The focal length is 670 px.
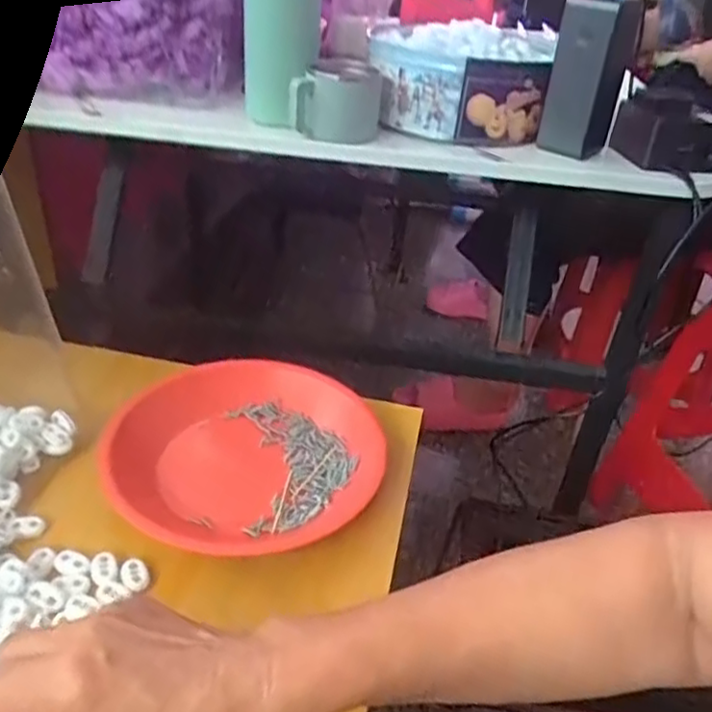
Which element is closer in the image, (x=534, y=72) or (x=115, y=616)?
(x=115, y=616)

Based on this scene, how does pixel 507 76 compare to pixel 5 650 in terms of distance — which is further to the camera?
pixel 507 76

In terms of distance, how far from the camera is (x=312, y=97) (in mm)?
592

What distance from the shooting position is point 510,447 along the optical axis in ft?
4.08

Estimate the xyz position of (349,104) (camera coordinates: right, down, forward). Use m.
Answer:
(-0.006, -0.226, 0.606)

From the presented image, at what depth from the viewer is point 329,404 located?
0.54 m

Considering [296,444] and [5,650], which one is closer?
[5,650]

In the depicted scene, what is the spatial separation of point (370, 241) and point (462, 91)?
1.11 m

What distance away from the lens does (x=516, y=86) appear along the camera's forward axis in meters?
0.62

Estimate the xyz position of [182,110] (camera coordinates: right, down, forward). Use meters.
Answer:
(-0.167, -0.236, 0.649)

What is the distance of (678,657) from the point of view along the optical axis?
0.33 meters

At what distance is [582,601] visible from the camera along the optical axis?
1.066ft

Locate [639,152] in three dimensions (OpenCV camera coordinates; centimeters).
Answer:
(26.0, -18.6, 61.8)

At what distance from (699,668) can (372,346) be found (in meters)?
1.57

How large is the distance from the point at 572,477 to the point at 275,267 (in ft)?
2.91

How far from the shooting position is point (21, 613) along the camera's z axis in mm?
373

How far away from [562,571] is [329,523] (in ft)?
0.52

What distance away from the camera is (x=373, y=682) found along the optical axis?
1.009 ft

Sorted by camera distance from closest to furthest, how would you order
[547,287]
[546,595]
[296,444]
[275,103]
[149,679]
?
[149,679] < [546,595] < [296,444] < [275,103] < [547,287]

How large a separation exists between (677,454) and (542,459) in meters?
0.26

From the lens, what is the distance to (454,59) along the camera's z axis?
61.4 cm

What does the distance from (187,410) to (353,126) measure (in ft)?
0.97

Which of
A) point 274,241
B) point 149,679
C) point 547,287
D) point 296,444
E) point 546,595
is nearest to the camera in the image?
point 149,679
